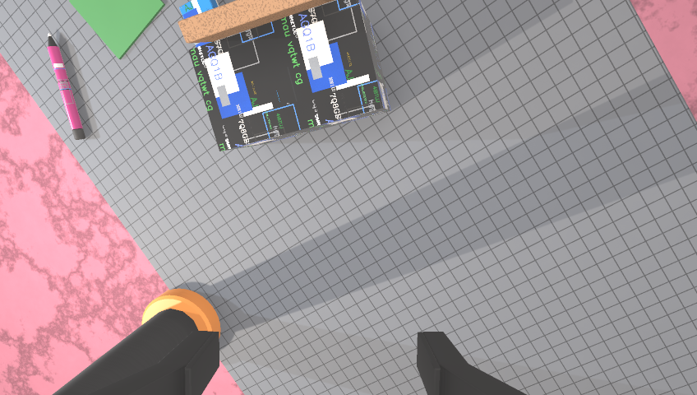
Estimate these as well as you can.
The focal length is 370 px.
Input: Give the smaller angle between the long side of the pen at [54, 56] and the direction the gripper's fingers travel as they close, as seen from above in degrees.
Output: 79 degrees
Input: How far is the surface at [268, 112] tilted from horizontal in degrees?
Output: 0 degrees
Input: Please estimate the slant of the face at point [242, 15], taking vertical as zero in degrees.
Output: 77 degrees
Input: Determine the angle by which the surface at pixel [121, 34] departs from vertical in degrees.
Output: 90 degrees
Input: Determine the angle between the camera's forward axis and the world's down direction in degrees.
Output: 16 degrees
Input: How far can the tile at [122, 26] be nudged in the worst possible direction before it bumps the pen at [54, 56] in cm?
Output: 4.0 centimetres
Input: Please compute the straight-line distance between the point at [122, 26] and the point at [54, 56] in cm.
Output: 8.5 centimetres
